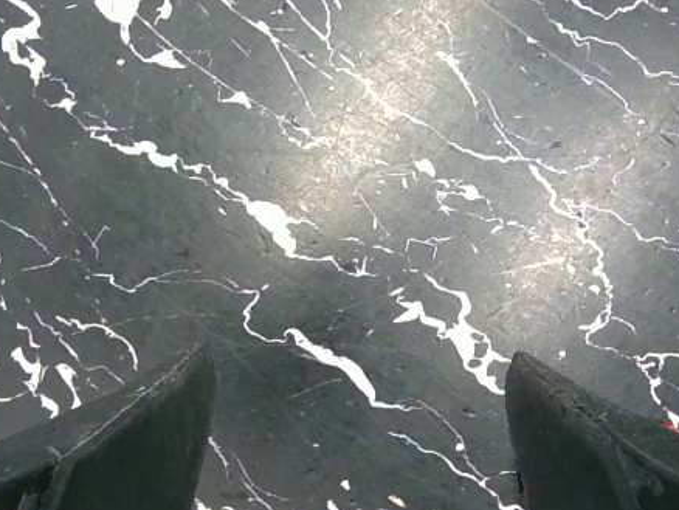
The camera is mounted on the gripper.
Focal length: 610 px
Input: Let me know the depth of point x=400, y=321. A rough figure will do.
Output: Roughly 26 centimeters
Input: Which is closer to the camera if you compare point x=634, y=485 and point x=242, y=281?
Output: Point x=634, y=485
Input: Estimate the camera's range to point x=397, y=287. A rough figure will do.
Output: Roughly 26 centimeters
Input: What is the distance between the camera and point x=217, y=160? A rough figure will do.
Output: Roughly 26 centimeters
Input: Please report the distance between the lens and point x=256, y=73. A rough figure will do.
Output: Roughly 26 centimeters
Input: How much distance separates the camera from point x=459, y=20? A rough figure will do.
Output: Roughly 26 centimeters
